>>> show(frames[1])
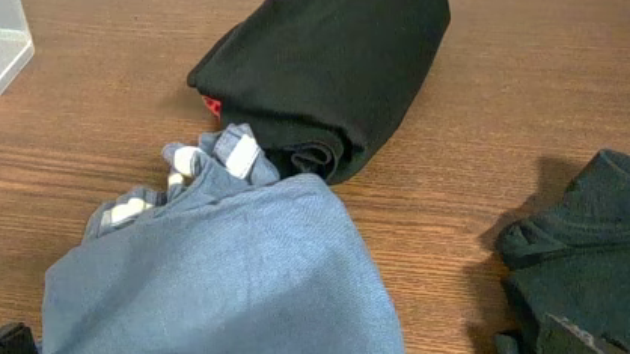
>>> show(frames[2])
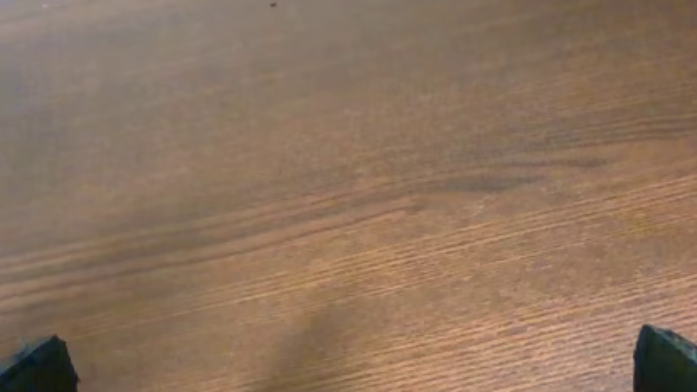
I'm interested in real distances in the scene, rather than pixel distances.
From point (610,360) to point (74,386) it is 0.199 metres.
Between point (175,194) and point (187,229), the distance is 0.028 metres.
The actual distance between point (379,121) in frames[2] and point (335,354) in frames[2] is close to 0.143 metres.
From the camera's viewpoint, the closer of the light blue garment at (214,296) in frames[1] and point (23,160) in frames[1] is the light blue garment at (214,296) in frames[1].
